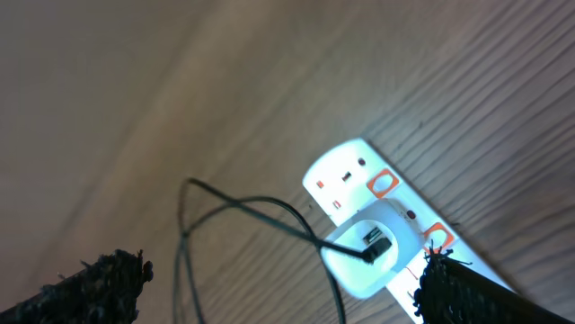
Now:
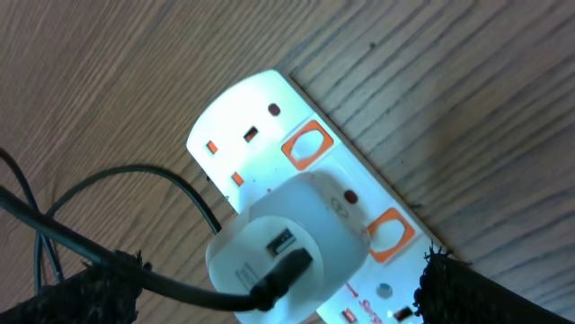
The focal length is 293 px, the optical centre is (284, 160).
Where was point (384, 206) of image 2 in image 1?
[433, 221]
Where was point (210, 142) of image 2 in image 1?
[319, 181]
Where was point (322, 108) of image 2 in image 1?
[390, 161]
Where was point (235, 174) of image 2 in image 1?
[335, 201]
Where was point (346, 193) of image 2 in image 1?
[408, 212]
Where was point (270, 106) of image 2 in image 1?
[359, 159]
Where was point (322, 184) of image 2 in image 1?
[394, 204]
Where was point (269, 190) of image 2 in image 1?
[358, 210]
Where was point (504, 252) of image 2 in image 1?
[519, 255]
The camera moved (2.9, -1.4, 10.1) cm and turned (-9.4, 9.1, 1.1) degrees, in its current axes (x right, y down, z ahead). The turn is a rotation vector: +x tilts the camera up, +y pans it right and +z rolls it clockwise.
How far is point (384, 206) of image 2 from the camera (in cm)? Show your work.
In image 1: (433, 221)
Lens distortion: small
With the camera's turn undone = (433, 221) rotated by (9.4, -9.1, -1.1) degrees = (377, 168)
Disparity in y = 168 − 206 = -38 px
Pixels from centre = 168 − 160 = 8 px
Depth = (focal length × move down − pixels from centre × move ahead) ÷ disparity = (293 × (-1.4) − 8 × 10.1) ÷ (-38) = (-410.2 − 80.8) ÷ (-38) = -491 ÷ (-38) = 12.9 cm
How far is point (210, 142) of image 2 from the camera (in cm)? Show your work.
In image 1: (319, 181)
Lens distortion: small
With the camera's turn undone = (319, 181) rotated by (9.4, -9.1, -1.1) degrees = (272, 133)
Disparity in x = 272 − 210 = 62 px
Pixels from centre = 272 − 284 = -12 px
Depth = (focal length × move right − pixels from centre × move ahead) ÷ disparity = (293 × 2.9 − (-12) × 10.1) ÷ 62 = (849.7 − (-121.2)) ÷ 62 = 970.9 ÷ 62 = 15.7 cm
